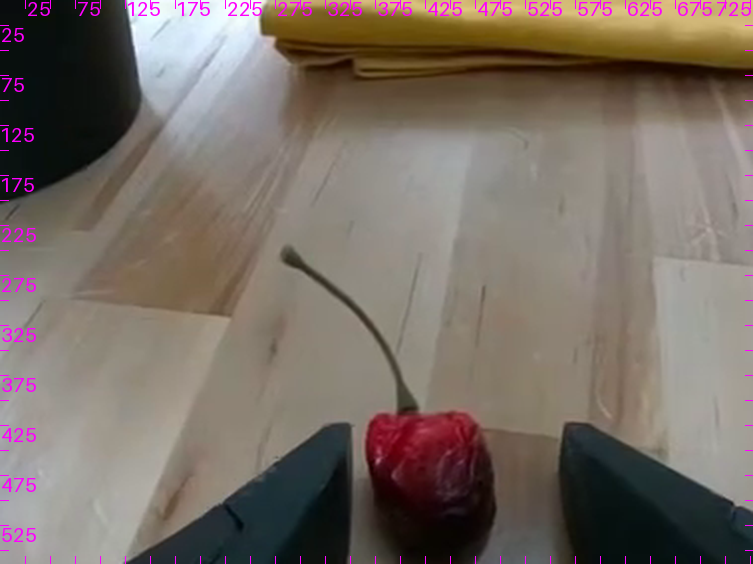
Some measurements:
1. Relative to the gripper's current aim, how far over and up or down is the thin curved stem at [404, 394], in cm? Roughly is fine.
Roughly 1 cm to the left and 0 cm up.
